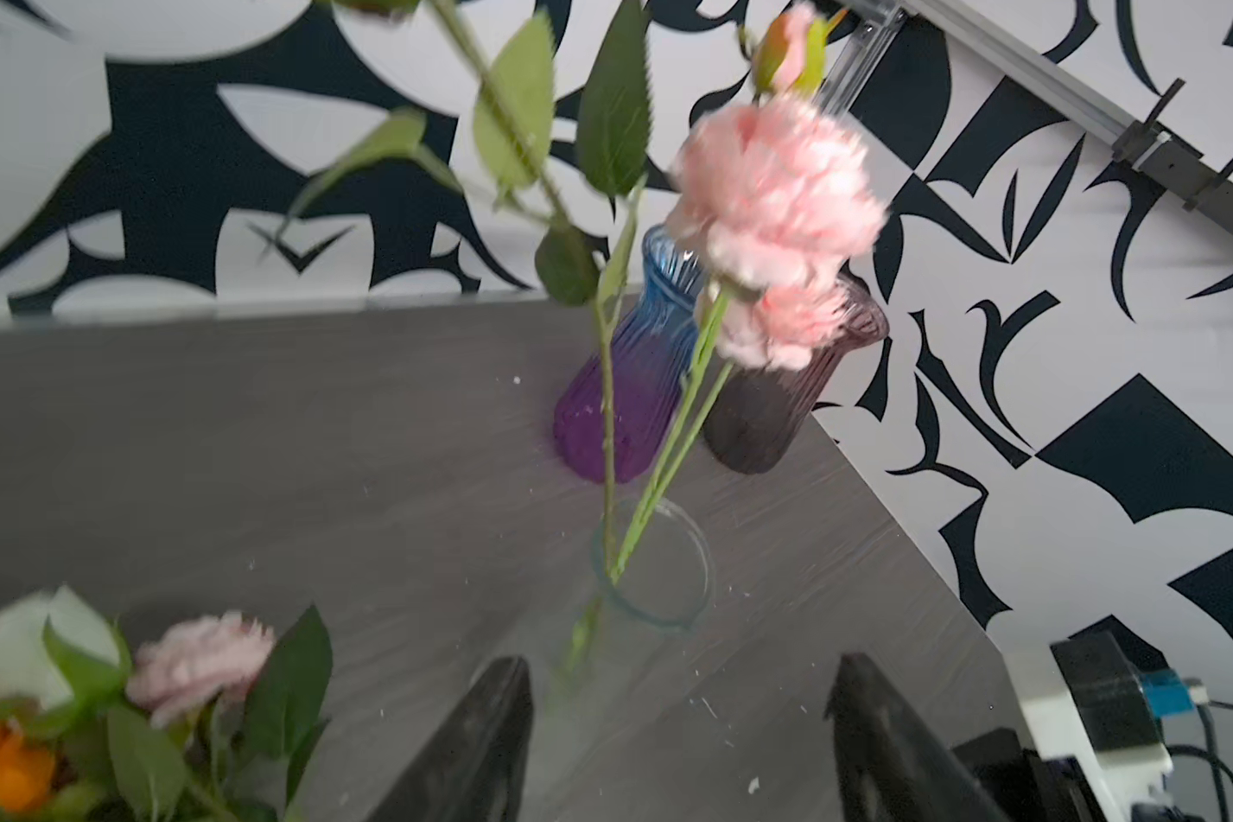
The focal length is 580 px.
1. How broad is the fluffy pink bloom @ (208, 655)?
Roughly 3.8 cm
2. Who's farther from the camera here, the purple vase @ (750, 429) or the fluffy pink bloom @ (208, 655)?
The purple vase
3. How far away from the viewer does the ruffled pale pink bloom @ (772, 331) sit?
Roughly 26.5 cm
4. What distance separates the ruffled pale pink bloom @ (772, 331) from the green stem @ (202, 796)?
Roughly 32.3 cm
